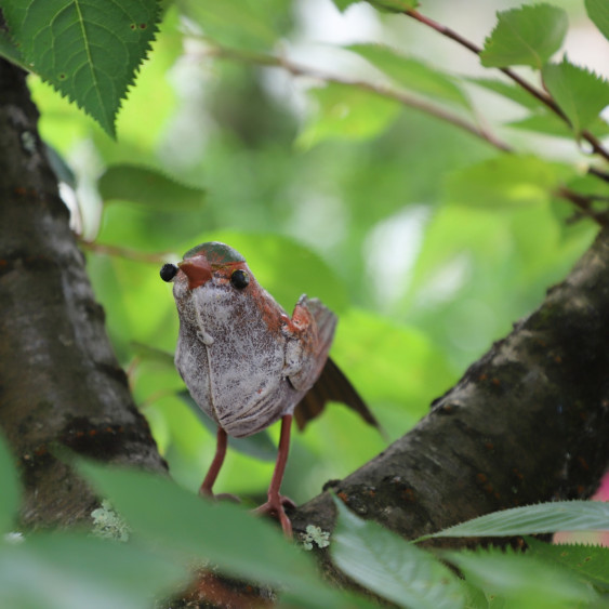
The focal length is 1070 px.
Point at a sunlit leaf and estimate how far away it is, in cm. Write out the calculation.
Pixel: (520, 578)
Opposite edges: (442, 555), (594, 597)
Span in pixels = sqrt((594 - 442)^2 + (597 - 555)^2) = 158 px
Actual span: about 5.3 cm
Depth = focal length * actual span / span in pixels = 1070 * 5.3 / 158 = 35.9 cm
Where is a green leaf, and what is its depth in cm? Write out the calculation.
Pixel: (206, 531)
Opposite edges: (78, 466), (333, 596)
Span in pixels = sqrt((333 - 78)^2 + (596 - 466)^2) = 286 px
Actual span: about 8.9 cm
Depth = focal length * actual span / span in pixels = 1070 * 8.9 / 286 = 33.3 cm
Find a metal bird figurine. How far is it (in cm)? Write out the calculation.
Pixel: (251, 356)
Opposite edges: (197, 246), (290, 535)
Span in pixels = sqrt((290 - 197)^2 + (535 - 246)^2) = 304 px
Actual span: about 14.8 cm
Depth = focal length * actual span / span in pixels = 1070 * 14.8 / 304 = 52.1 cm
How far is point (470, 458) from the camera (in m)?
0.59
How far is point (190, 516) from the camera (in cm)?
33.3
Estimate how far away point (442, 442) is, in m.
0.59
